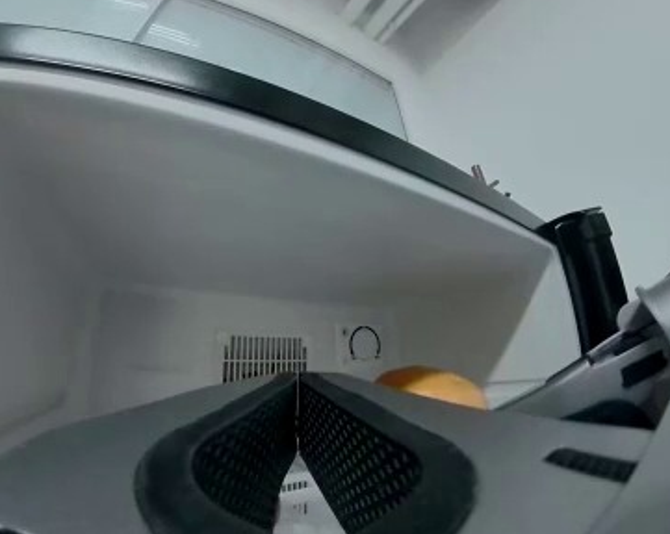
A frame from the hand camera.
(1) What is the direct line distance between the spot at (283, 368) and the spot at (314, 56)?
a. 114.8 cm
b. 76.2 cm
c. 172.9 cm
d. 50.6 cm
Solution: a
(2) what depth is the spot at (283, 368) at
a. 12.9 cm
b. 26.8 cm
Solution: b
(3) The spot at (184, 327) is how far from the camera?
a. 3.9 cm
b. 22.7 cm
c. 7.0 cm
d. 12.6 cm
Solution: b
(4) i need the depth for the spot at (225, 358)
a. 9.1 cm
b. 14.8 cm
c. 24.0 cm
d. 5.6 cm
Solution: c
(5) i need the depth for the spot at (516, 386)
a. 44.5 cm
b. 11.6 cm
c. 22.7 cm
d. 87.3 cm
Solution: c
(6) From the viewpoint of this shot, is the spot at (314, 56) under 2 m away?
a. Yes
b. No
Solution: a
